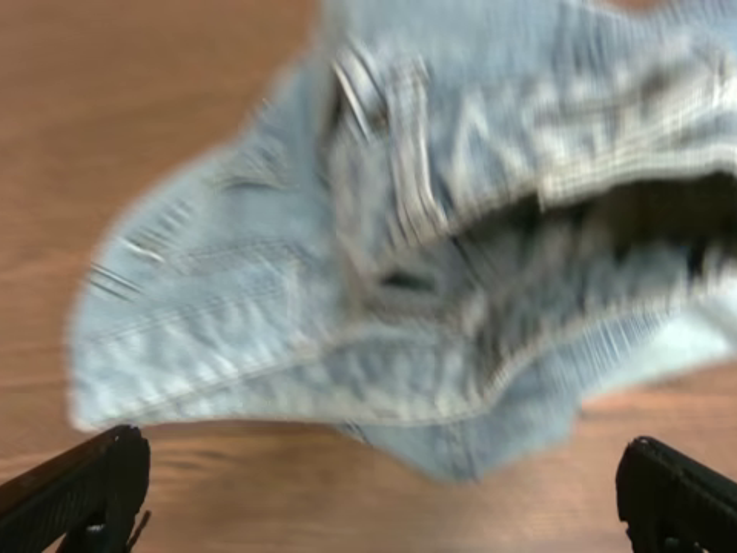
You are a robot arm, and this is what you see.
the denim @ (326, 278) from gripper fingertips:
18.9cm
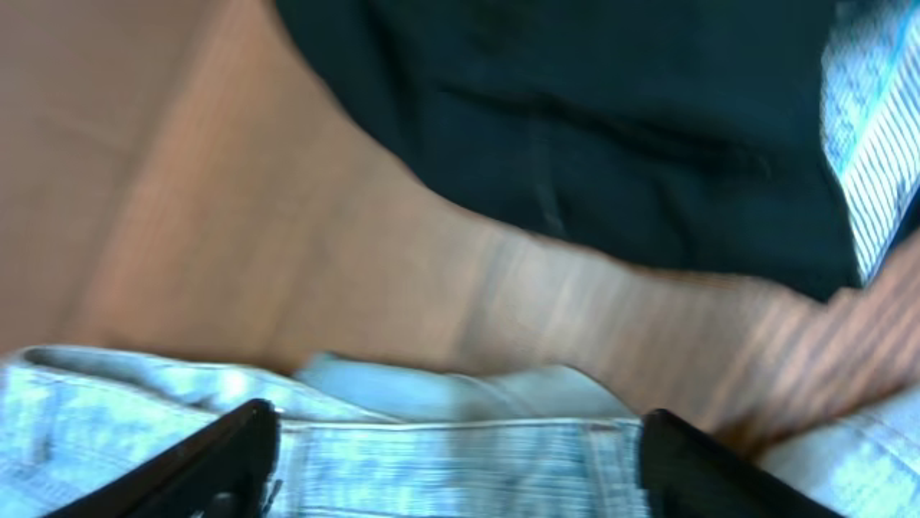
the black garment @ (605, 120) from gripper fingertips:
11.8cm
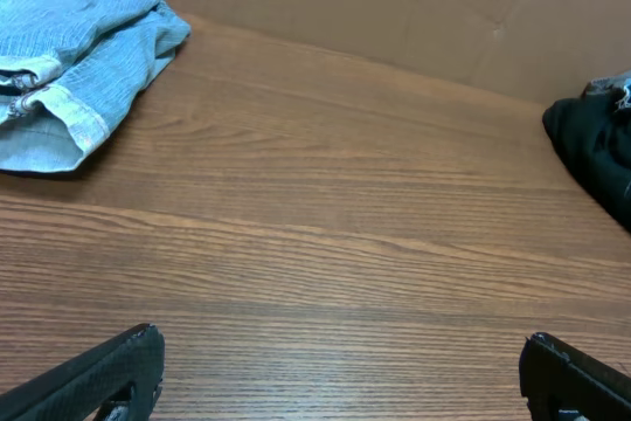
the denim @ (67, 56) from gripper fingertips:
30.1cm
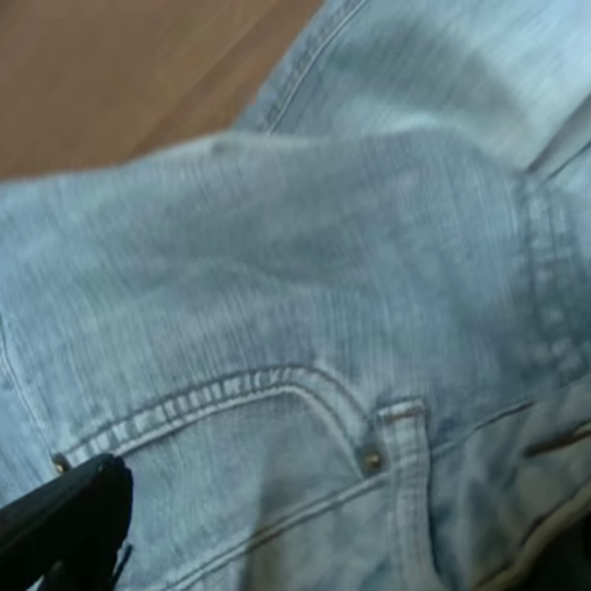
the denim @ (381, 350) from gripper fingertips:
5.5cm
